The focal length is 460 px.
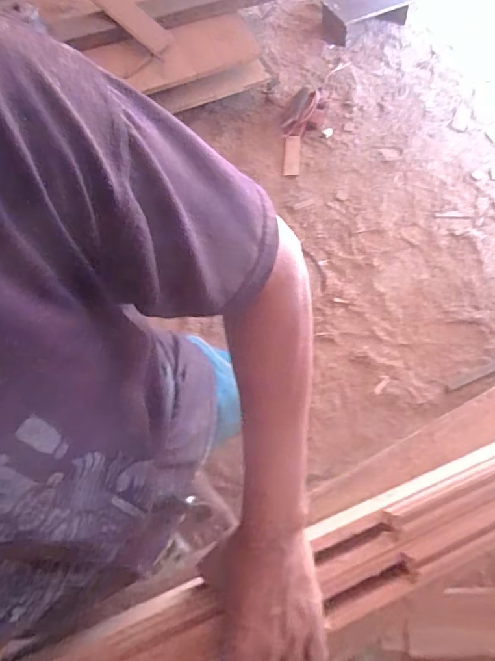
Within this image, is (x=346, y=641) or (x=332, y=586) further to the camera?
(x=346, y=641)

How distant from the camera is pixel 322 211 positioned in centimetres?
150.6

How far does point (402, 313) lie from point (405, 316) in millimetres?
13

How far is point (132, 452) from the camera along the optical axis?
36.4 centimetres

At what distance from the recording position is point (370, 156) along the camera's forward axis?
1.562 meters

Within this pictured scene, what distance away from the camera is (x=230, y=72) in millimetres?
1442

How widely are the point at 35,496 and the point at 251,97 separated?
1.732 metres

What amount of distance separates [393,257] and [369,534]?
109.9 cm

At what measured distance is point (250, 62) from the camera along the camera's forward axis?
139.3 cm

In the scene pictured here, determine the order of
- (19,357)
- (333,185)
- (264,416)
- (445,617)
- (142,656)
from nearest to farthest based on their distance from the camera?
(19,357)
(264,416)
(142,656)
(445,617)
(333,185)

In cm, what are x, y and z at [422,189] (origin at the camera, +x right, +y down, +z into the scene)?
(62.7, -50.5, 149.2)

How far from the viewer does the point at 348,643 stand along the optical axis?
3.600ft

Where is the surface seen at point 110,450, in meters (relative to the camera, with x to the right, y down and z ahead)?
(-0.081, 0.066, 0.324)

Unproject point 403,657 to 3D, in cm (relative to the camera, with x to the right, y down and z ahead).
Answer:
(32.8, 63.0, 107.2)

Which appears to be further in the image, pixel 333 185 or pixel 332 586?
pixel 333 185

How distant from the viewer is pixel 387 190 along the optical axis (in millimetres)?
1503

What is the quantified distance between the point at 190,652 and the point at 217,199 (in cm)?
39.4

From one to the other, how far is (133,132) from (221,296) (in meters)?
0.133

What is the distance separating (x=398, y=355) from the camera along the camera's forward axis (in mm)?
1375

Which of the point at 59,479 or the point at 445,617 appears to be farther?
the point at 445,617

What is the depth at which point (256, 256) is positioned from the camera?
32.3 centimetres

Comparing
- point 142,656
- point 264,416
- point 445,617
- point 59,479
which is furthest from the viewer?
point 445,617

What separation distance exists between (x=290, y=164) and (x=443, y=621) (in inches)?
51.67
